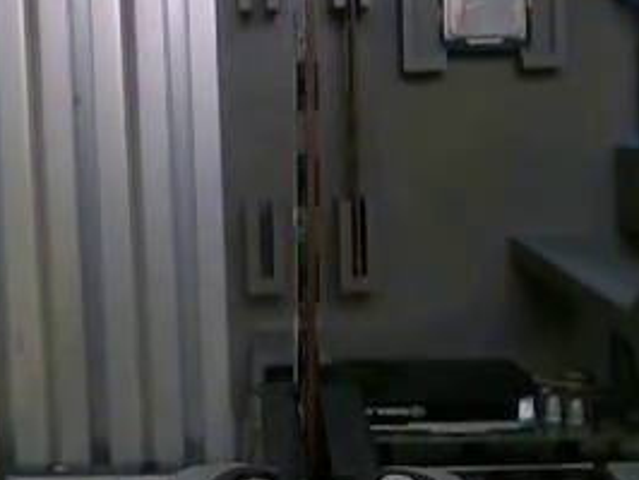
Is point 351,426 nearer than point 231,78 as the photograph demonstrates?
Yes

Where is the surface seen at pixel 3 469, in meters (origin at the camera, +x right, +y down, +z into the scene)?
(-0.133, 0.096, 0.403)

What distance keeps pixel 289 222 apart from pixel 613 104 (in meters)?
0.140

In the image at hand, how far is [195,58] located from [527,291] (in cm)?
16.6

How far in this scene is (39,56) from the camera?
0.376 meters

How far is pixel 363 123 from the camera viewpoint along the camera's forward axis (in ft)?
1.260

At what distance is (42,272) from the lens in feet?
1.283

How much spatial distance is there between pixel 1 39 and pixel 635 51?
25.9 cm

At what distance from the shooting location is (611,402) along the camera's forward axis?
34.9cm

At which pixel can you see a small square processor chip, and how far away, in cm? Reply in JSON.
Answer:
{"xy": [481, 3], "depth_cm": 37.0}

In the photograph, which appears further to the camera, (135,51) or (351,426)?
(135,51)

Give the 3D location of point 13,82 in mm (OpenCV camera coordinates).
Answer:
(-126, -64, 377)

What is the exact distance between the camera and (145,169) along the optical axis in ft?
1.272

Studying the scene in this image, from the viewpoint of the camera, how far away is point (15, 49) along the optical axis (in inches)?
14.75

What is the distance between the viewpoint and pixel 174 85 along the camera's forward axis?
0.383 metres

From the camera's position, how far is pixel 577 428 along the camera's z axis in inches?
13.23

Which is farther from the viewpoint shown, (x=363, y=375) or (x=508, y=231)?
(x=508, y=231)

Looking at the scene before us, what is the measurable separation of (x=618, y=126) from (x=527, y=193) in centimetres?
4.6

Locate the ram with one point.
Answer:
(306, 210)
